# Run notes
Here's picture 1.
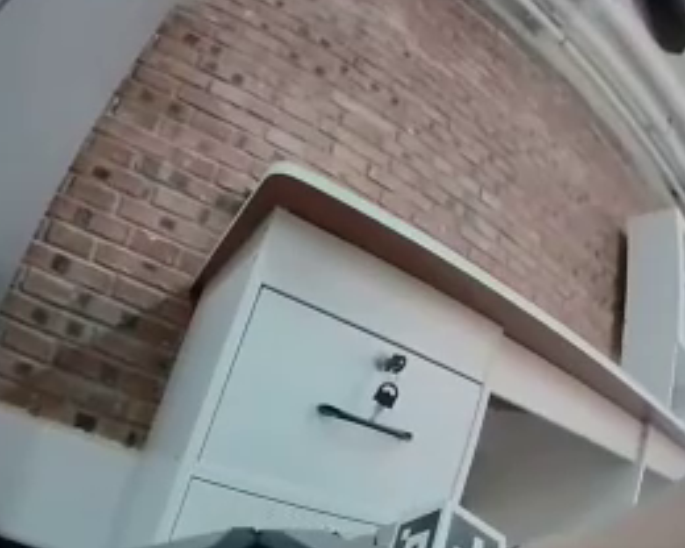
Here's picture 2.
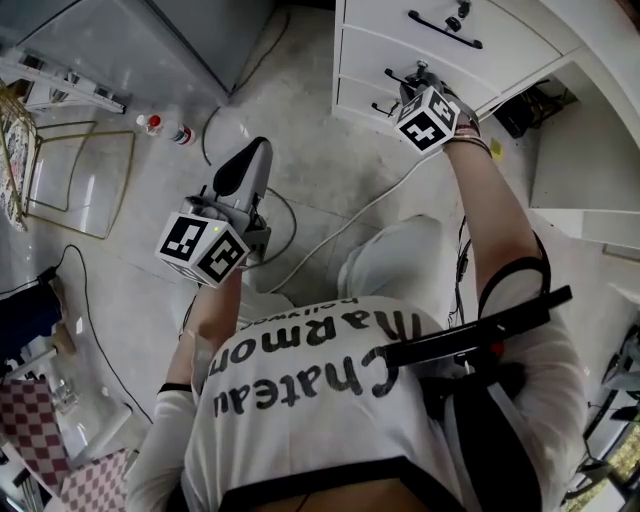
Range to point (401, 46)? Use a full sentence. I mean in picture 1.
Point (401, 46) lies at roughly 55.2in from the camera.

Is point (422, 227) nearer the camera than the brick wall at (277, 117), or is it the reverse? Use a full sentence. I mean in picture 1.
In the depth comparison of point (422, 227) and the brick wall at (277, 117), the closer one is the brick wall at (277, 117).

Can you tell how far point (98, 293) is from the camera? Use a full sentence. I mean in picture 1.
Relative to the camera, point (98, 293) sits at a depth of 29.7in.

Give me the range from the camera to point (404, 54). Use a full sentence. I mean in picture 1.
The camera sees point (404, 54) at a depth of 55.1in.

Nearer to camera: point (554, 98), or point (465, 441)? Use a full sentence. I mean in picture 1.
In the depth comparison of point (554, 98) and point (465, 441), the closer one is point (465, 441).

